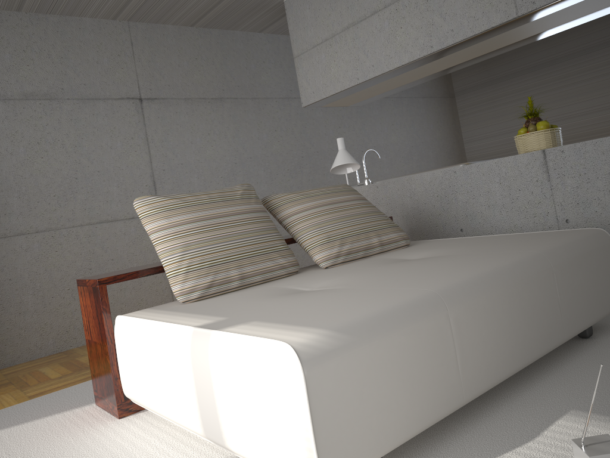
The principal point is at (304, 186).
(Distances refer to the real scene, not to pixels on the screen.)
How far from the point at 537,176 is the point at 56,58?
439 centimetres

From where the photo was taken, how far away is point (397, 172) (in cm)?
778

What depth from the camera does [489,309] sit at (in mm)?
2038

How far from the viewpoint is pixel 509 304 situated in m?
2.12

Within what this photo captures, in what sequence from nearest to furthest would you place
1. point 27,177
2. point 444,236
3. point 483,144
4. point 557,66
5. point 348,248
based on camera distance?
point 348,248 → point 444,236 → point 27,177 → point 557,66 → point 483,144

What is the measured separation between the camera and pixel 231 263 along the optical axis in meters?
2.82

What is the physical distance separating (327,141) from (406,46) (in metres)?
2.65

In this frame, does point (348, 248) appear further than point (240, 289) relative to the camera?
Yes

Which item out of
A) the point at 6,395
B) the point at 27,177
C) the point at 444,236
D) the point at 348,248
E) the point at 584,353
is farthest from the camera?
the point at 27,177

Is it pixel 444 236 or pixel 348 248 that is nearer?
pixel 348 248

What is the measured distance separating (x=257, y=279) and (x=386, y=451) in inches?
54.9

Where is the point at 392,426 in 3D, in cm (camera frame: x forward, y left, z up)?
(165, -27, -75)

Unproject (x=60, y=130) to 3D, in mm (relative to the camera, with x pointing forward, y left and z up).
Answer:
(4973, 2309, 528)

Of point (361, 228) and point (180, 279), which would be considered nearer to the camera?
point (180, 279)

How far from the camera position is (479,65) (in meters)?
8.51

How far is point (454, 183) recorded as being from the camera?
4266 millimetres

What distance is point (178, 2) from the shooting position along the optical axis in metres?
5.28

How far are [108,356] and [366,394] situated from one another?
1629 millimetres

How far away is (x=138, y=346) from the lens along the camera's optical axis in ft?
7.90

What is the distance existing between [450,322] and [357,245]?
138 centimetres

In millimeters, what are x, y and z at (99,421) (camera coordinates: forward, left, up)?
(2693, 1050, -1198)

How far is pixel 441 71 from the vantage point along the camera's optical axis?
5.06m

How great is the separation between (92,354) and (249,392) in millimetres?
1639
